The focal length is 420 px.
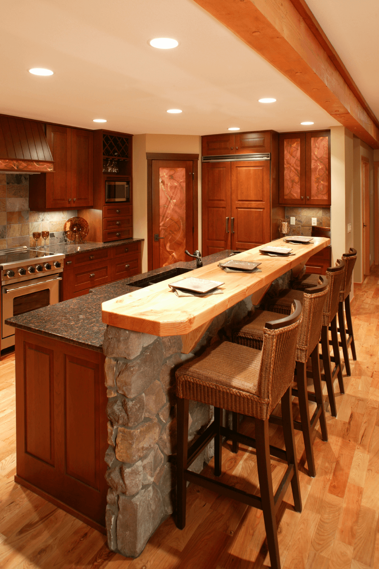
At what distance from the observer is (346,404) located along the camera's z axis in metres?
3.25

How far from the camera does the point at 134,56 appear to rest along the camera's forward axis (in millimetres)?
2650

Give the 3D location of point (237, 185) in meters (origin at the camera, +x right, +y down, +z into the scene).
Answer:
(0.68, -1.41, 5.91)

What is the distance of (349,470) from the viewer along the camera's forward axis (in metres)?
2.46

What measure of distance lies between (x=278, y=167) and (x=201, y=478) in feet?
15.9

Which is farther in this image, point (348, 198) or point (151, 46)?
point (348, 198)

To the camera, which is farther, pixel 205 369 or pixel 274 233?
pixel 274 233

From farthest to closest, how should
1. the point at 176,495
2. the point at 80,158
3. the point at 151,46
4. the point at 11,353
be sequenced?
1. the point at 80,158
2. the point at 11,353
3. the point at 151,46
4. the point at 176,495

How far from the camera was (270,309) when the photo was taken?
10.1 feet

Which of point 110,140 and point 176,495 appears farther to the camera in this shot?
point 110,140

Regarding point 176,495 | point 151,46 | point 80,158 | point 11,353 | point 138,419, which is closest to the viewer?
point 138,419

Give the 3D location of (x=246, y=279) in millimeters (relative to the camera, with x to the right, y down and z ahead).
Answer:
(299, -27, 2188)

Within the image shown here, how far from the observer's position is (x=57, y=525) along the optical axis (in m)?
2.05

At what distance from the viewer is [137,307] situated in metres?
1.68

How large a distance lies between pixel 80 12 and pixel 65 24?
179mm

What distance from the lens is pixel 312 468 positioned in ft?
7.79

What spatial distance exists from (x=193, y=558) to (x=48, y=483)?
0.88m

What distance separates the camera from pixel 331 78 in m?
3.11

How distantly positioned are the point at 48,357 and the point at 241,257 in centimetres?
144

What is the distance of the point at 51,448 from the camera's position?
7.17ft

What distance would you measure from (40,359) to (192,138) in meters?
4.63

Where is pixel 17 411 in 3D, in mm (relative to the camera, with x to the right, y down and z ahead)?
(-957, 703, 2314)

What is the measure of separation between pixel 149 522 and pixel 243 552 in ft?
1.47
